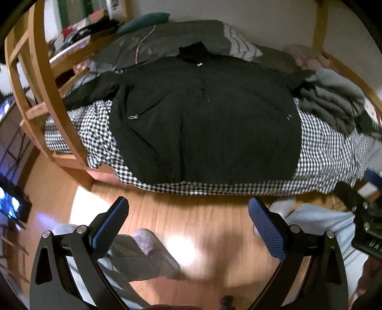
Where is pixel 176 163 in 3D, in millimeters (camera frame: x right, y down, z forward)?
(-30, 13, 344)

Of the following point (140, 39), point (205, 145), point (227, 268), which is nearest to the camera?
point (205, 145)

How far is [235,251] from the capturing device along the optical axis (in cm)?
56.5

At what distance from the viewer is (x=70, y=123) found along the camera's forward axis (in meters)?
0.334

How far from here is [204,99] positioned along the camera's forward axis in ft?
1.156

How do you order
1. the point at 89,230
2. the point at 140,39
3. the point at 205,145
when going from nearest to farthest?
1. the point at 89,230
2. the point at 205,145
3. the point at 140,39

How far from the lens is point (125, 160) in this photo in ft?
1.105

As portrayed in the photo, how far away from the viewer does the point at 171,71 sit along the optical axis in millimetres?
487

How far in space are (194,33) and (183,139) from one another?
833 mm

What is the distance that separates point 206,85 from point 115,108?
273mm

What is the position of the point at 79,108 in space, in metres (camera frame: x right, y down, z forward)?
(-0.426, -0.191, 0.420)

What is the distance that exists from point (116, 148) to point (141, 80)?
0.884ft

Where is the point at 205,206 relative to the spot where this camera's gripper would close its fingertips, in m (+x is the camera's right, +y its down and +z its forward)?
(0.081, 0.215, 0.584)

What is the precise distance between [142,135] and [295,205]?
2.761ft

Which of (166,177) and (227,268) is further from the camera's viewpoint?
(227,268)

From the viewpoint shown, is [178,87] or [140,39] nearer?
[178,87]

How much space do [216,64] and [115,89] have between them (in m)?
0.425

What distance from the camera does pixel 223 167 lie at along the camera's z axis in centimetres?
33.7

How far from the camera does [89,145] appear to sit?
0.381 m

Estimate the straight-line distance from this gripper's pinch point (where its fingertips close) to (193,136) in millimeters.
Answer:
217

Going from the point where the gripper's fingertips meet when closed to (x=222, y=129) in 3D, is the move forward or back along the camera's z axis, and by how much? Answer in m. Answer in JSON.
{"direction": "forward", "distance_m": 0.191}

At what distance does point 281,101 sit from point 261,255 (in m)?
0.679

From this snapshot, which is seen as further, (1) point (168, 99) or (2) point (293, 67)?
(2) point (293, 67)

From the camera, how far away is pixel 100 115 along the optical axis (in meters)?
0.386

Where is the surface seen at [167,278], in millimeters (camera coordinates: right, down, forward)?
(-103, 570, 511)

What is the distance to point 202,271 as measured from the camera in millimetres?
525

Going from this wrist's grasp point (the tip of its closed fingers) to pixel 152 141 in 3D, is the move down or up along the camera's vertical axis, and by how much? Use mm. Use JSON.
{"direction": "up", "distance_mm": 73}
